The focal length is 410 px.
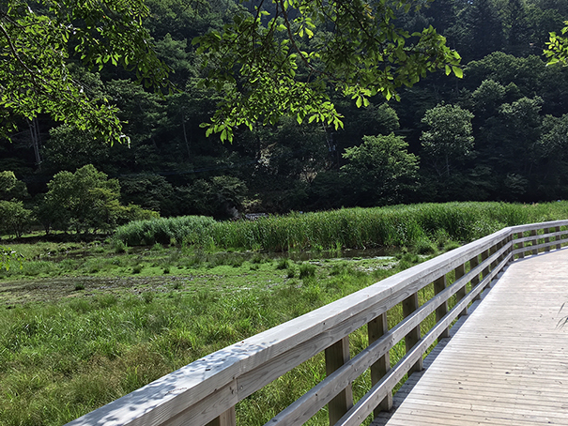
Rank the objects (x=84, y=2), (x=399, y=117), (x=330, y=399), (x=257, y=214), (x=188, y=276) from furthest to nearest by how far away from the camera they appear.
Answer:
(x=399, y=117) → (x=257, y=214) → (x=188, y=276) → (x=84, y=2) → (x=330, y=399)

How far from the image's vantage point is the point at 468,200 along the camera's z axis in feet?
159

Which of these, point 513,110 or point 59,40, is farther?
point 513,110

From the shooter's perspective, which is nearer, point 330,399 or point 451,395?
point 330,399

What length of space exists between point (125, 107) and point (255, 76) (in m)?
55.6

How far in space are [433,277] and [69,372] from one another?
13.7 ft

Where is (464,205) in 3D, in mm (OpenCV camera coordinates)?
(14000, -622, 32559)

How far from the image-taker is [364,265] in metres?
12.7

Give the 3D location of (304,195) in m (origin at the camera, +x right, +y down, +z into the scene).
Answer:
(2.50, -2.13, 50.48)

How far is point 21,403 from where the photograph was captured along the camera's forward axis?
3760 mm

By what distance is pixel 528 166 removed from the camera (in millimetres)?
55041

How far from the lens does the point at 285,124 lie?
54.1 meters

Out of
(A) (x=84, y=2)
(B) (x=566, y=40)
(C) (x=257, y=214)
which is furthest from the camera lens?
(C) (x=257, y=214)

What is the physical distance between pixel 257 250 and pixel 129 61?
15289 millimetres

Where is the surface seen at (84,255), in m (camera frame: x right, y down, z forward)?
(-10.28, 2.21, 20.86)

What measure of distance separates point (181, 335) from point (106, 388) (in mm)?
1382

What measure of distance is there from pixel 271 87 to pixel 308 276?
6.79 metres

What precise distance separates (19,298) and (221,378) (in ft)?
34.8

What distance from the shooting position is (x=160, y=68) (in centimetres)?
437

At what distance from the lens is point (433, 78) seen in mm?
66709

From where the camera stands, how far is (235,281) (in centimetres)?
1070

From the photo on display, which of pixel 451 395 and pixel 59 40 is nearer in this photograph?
pixel 451 395

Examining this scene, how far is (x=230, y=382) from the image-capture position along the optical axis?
1446 millimetres
